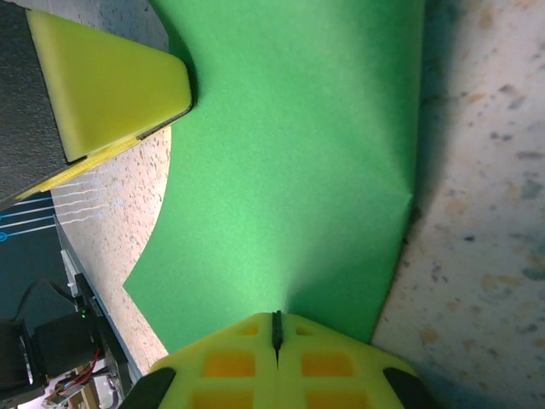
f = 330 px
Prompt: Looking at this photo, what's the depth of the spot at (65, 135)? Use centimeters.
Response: 8.1

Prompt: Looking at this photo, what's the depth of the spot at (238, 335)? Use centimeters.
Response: 7.6

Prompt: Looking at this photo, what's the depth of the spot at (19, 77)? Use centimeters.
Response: 7.6

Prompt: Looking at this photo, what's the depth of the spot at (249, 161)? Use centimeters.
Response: 9.1

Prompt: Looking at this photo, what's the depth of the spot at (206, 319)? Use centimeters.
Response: 14.0

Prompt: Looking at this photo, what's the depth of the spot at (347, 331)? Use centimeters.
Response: 7.6

